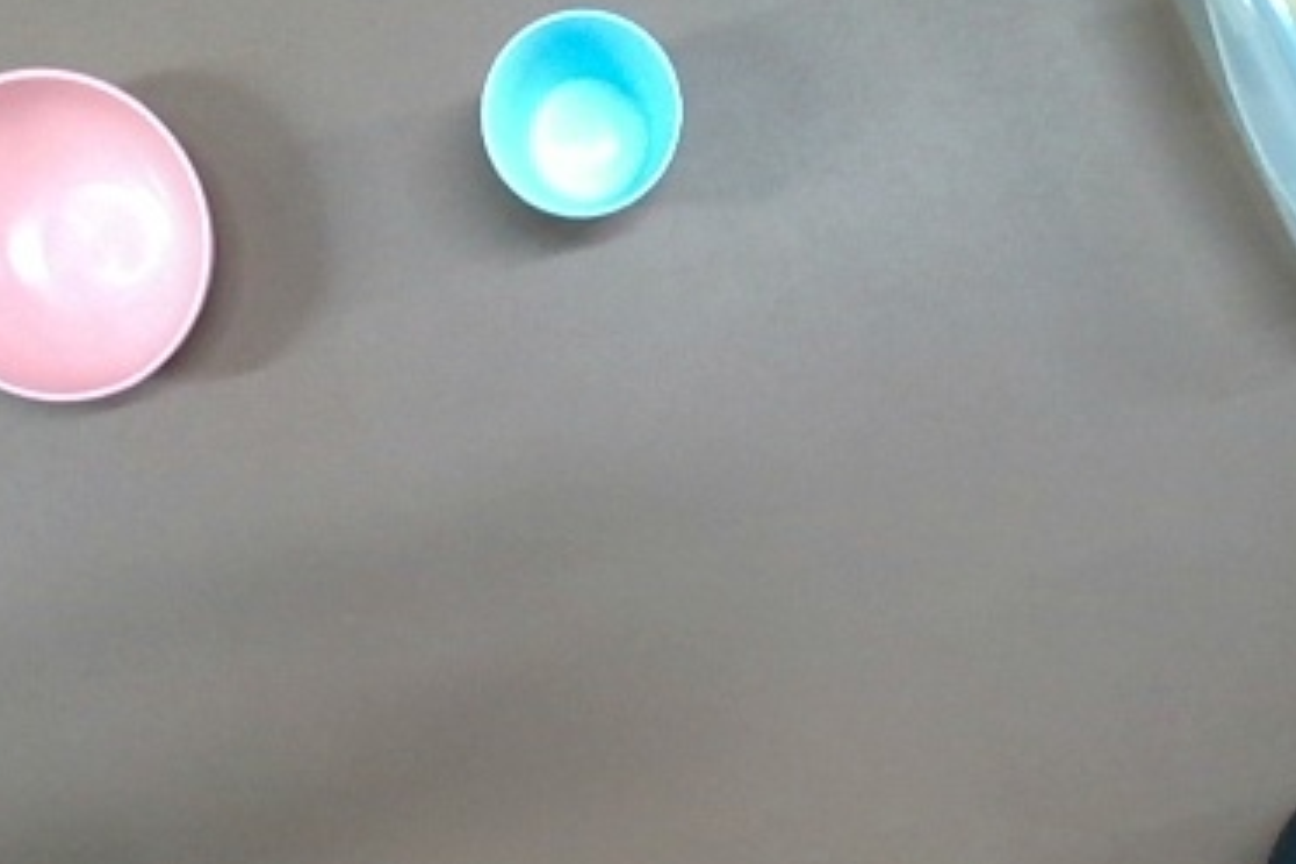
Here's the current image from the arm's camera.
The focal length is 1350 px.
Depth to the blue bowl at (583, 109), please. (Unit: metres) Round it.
0.58 m

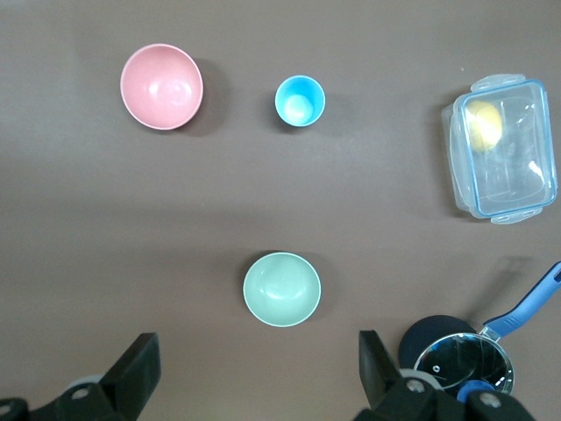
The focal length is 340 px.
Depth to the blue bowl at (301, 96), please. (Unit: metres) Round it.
0.59 m

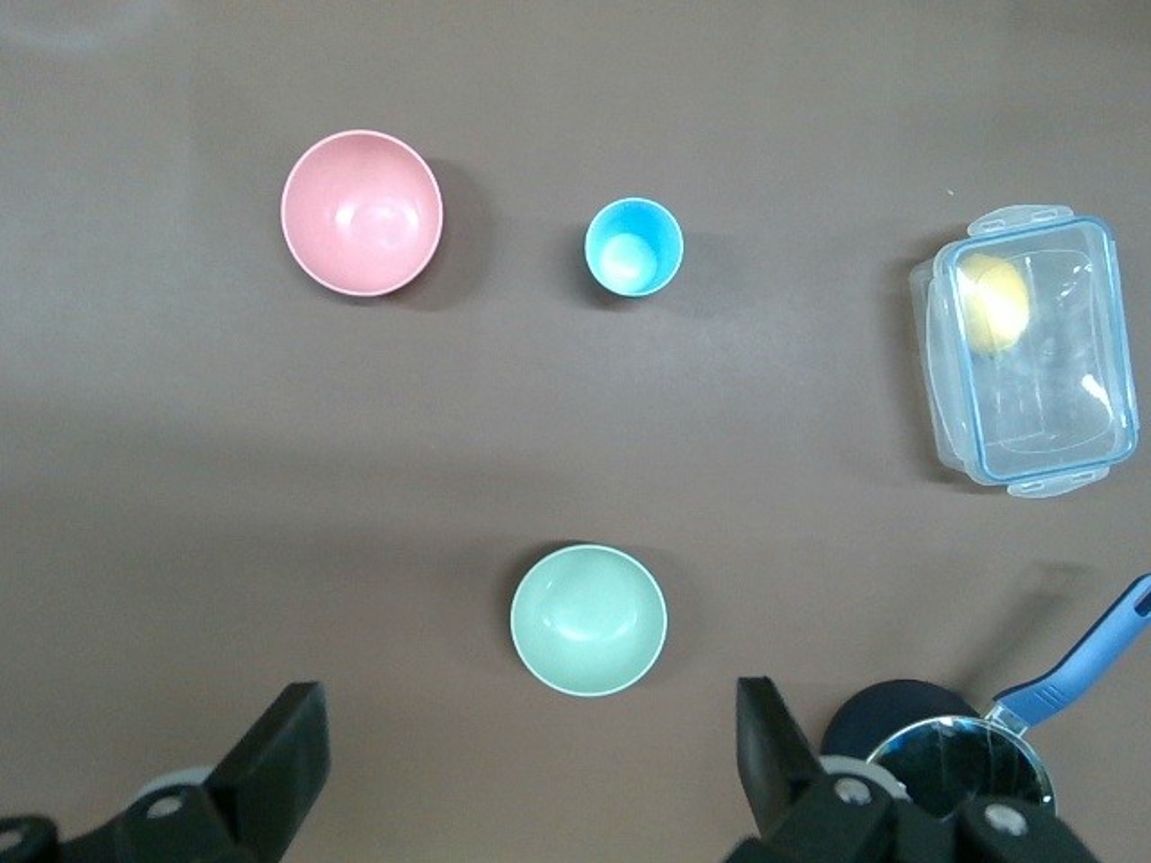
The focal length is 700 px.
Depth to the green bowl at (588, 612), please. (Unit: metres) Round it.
0.64 m

